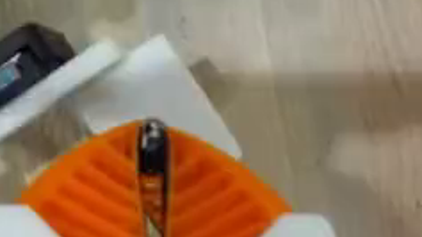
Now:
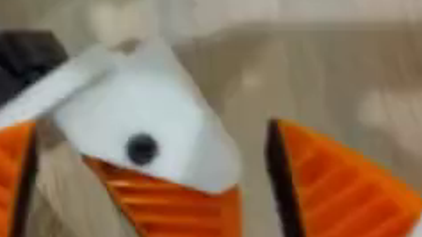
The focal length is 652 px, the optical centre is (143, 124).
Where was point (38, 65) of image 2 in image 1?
[57, 55]
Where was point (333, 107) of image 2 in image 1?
[315, 116]
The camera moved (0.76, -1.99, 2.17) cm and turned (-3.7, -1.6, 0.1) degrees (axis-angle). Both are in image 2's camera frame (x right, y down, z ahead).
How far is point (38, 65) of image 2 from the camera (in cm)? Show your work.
Match in image 1: (57, 55)
Lens distortion: small
Corrected for the turn = (57, 55) rotated by (3.7, 1.6, -0.1) degrees = (75, 13)
Parallax in y = 13 - 65 = -52 px
Pixels from centre = 13 - 124 = -111 px
Depth = (focal length · move down - pixels from centre · move ahead) / parallax = (652 · (-1.99) - (-111) · 2.17) / (-52) = (-1297.48 - (-240.87)) / (-52) = -1056.61 / (-52) = 20.3 cm
